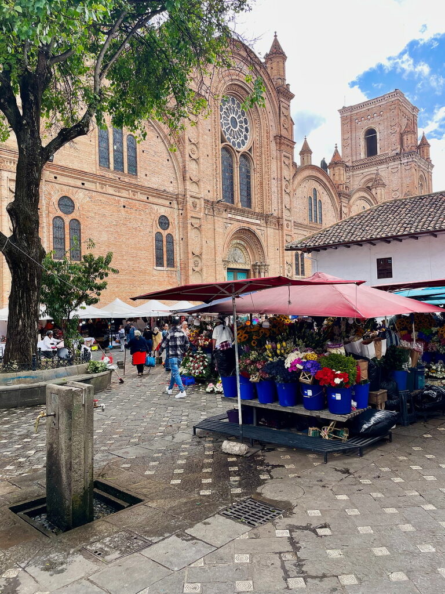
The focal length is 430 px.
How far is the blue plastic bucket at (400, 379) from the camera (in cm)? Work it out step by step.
Edges: (400, 370), (400, 392)
Actual size ≈ 38.4 cm
Apparent size = 392 - 370 = 22 px
Depth = focal length · actual size / apparent size = 430 · 38.4 / 22 = 750.5 cm
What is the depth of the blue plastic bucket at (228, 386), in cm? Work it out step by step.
Edges: (229, 376), (229, 398)
Actual size ≈ 37.2 cm
Apparent size = 398 - 376 = 22 px
Depth = focal length · actual size / apparent size = 430 · 37.2 / 22 = 727.1 cm
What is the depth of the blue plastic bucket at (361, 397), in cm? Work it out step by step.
Edges: (361, 383), (360, 409)
Actual size ≈ 38.8 cm
Apparent size = √((361 - 360)² + (409 - 383)²) = 26 px
Depth = focal length · actual size / apparent size = 430 · 38.8 / 26 = 641.7 cm
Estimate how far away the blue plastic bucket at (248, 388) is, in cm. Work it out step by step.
Edges: (245, 377), (247, 400)
Actual size ≈ 37.9 cm
Apparent size = √((247 - 245)² + (400 - 377)²) = 23 px
Depth = focal length · actual size / apparent size = 430 · 37.9 / 23 = 708.6 cm
